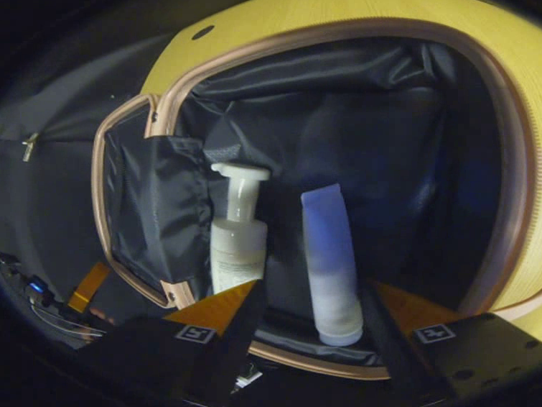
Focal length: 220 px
In camera coordinates, pixel <430, 112> has a depth of 4 in.
Measured from the camera, pixel <184, 249> is 7 in away.
The depth of pixel <335, 95> is 5 in.
Pixel <390, 222> and pixel <382, 335> differ in depth, and the closer of them is pixel <382, 335>.
Pixel <278, 318> appears at a camera distance of 7 in.
